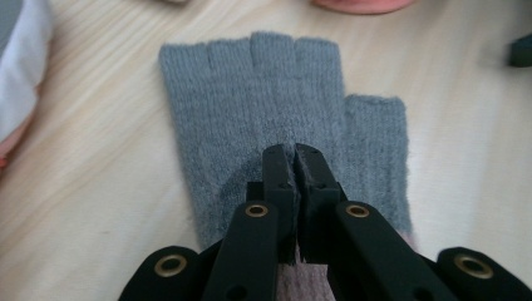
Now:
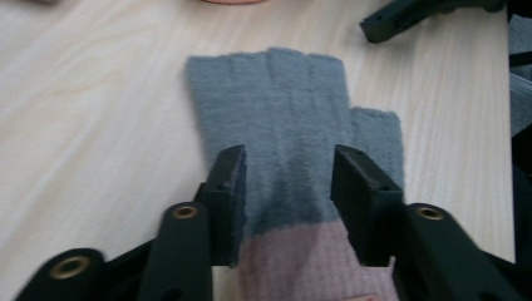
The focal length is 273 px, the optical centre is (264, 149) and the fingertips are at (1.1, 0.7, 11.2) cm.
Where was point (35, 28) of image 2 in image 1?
[165, 29]
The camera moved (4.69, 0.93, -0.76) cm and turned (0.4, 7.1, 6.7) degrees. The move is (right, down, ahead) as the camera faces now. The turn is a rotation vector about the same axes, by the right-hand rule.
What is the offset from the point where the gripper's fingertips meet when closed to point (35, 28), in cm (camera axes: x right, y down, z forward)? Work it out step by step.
Same point in image 1: (165, 29)
Lens distortion: small
Corrected for the turn = (165, 29) rotated by (-0.4, -7.1, -6.7) degrees = (111, 39)
Disparity in x = 111 - 35 = 76 px
Pixels from centre = 111 - 264 = -153 px
Depth = (focal length · move right - pixels from centre · move ahead) / disparity = (273 · 4.69 - (-153) · (-0.76)) / 76 = (1280.37 - 116.28) / 76 = 1164.09 / 76 = 15.3 cm
Right of the camera ≈ -13.0 cm
Down from the camera ≈ -6.9 cm
Offset = (right, down, depth) - fingertips = (-13.0, -6.9, 15.3) - (1.1, 0.7, 11.2) = (-14.1, -7.6, 4.1) cm
Between the fingers? no
